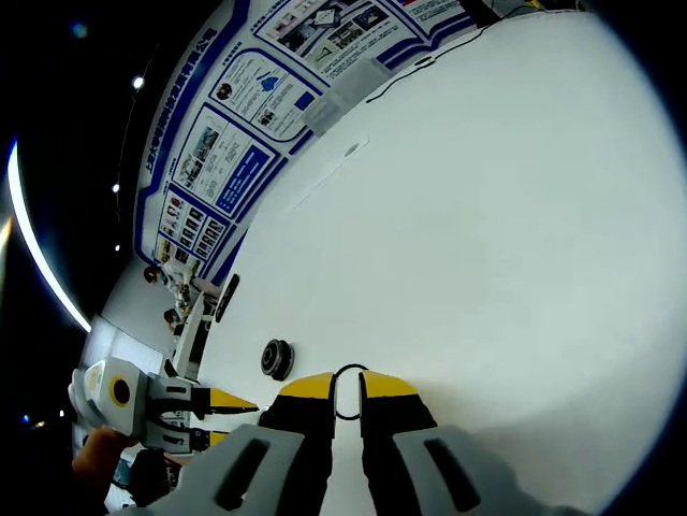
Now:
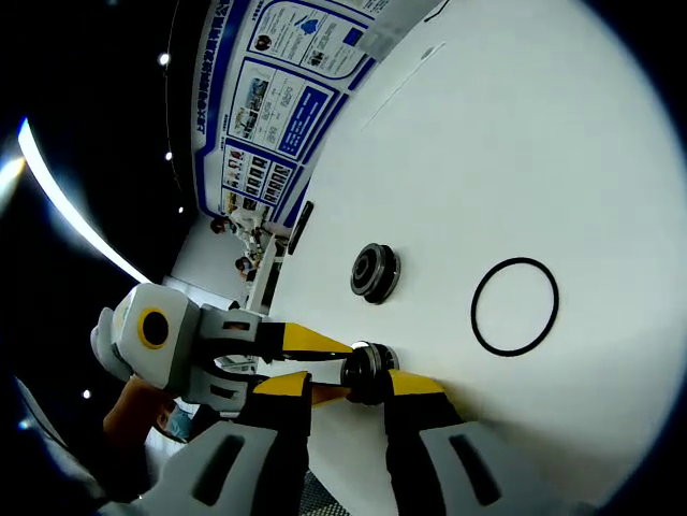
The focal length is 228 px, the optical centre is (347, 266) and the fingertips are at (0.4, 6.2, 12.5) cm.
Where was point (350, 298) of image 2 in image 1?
[260, 374]
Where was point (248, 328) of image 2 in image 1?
[184, 391]
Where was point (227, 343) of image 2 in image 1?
[170, 402]
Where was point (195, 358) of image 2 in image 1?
[148, 414]
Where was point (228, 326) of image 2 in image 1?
[170, 389]
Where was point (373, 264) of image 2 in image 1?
[274, 354]
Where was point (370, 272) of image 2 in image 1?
[273, 360]
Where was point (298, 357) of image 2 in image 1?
[222, 411]
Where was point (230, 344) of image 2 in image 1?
[172, 403]
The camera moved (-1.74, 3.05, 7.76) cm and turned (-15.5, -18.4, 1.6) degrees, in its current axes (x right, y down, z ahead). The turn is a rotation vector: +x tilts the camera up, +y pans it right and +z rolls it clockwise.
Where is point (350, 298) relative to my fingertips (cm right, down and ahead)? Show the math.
Match in image 1: (260, 374)
Lens distortion: too large to triangulate
Depth by eye ~ 21.9 cm
Right of the camera = (x - centre x) * depth / focal length = (350 - 347) * 21.9 / 228 = 0.3 cm
Down from the camera = (y - centre y) * depth / focal length = (298 - 266) * 21.9 / 228 = 3.1 cm
From the fingertips = (right, down, depth) - fingertips = (0.3, 3.1, 21.9) - (0.4, 6.2, 12.5) = (-0.1, -3.1, 9.4) cm
Between the fingers? no
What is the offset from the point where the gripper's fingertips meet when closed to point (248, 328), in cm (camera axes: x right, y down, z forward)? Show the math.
Match in image 1: (184, 391)
Lens distortion: too large to triangulate
Depth by eye ~ 15.1 cm
Right of the camera ~ -7.3 cm
Down from the camera ~ 4.5 cm
From the fingertips = (right, down, depth) - fingertips = (-7.3, 4.5, 15.1) - (0.4, 6.2, 12.5) = (-7.7, -1.7, 2.6) cm
Between the fingers? no
